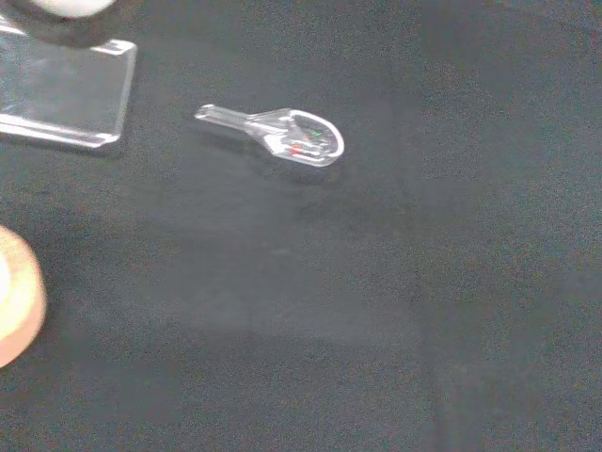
Between the surface at x=464, y=269 and the surface at x=98, y=429, the lens is nearest to the surface at x=98, y=429.
Measured from the camera, the surface at x=484, y=207 is 18.1 in away.
As far as I can tell, the surface at x=548, y=174 is 19.9 in from the camera.
The surface at x=177, y=320 is at a depth of 13.2 in.
The 3D distance between the surface at x=582, y=345 and the surface at x=464, y=269 comes to 3.9 in.
